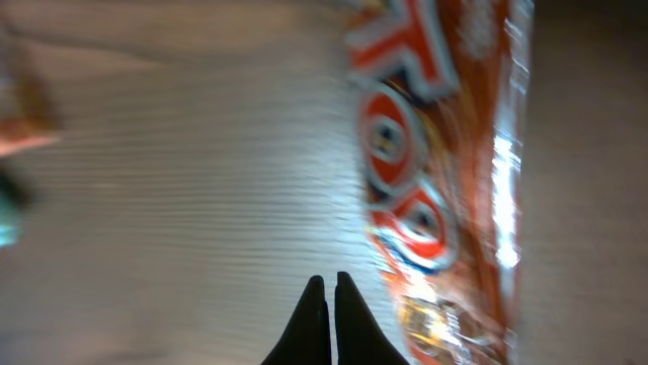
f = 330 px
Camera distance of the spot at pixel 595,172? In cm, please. 11 cm
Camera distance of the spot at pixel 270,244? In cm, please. 16 cm
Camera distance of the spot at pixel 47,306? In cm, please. 24 cm
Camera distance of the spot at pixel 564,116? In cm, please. 10 cm
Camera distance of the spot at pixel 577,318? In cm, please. 13 cm
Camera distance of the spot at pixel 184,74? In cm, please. 13 cm
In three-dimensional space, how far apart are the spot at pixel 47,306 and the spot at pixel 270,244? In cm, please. 21 cm
